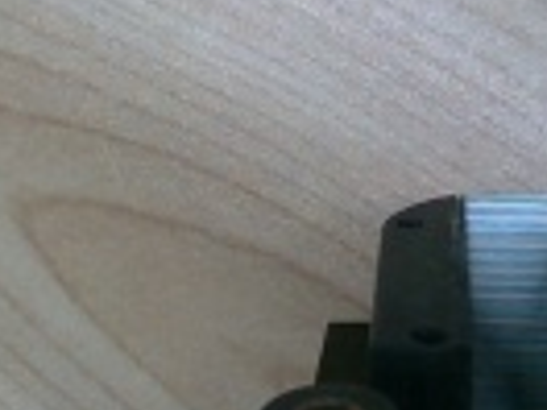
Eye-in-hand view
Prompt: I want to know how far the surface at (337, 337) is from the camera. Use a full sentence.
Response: The camera is separated from the surface at (337, 337) by 101 mm.

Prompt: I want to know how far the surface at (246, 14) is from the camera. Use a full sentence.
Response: The camera is separated from the surface at (246, 14) by 118 mm.

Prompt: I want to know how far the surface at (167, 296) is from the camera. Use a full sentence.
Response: The camera is separated from the surface at (167, 296) by 117 mm.

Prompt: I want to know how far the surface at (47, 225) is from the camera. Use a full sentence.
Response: The camera is separated from the surface at (47, 225) by 121 mm.

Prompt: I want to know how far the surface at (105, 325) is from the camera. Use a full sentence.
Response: The camera is separated from the surface at (105, 325) by 119 mm.

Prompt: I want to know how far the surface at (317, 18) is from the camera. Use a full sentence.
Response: The camera is separated from the surface at (317, 18) by 116 mm.

